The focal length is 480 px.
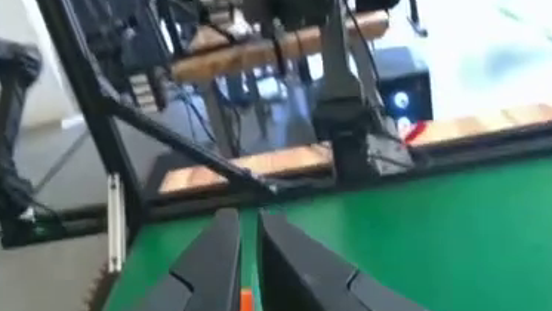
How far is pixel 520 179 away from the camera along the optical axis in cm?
67.8

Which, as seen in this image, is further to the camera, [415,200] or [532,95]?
[532,95]

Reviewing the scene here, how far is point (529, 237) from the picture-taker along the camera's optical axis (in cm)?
57.8

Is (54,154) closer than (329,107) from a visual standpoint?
No

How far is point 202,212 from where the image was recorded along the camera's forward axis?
769mm

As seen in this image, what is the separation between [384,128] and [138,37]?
145.7cm

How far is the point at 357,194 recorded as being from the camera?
2.400 ft

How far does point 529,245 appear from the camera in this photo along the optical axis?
569 millimetres

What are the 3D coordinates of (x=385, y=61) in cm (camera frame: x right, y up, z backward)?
(51.1, 44.8, -237.0)

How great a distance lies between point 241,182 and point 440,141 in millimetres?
311

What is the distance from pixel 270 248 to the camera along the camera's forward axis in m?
0.091

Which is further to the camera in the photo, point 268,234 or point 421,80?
point 421,80

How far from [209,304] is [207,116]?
180.1 cm

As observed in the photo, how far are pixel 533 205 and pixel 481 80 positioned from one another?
8.586 ft

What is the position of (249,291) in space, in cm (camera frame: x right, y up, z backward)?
(-3.3, -16.1, -57.6)

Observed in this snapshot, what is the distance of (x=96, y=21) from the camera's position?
5.905ft

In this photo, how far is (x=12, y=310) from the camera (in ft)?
6.888

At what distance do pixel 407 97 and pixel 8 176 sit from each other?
5.847ft

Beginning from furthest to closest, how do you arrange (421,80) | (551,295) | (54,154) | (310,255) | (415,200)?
(54,154) → (421,80) → (415,200) → (551,295) → (310,255)

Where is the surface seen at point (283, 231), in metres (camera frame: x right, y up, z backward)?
(0.001, -0.015, -0.094)

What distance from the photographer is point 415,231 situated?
24.74 inches

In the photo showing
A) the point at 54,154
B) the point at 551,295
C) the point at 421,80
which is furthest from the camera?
the point at 54,154

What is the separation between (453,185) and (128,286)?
472 mm
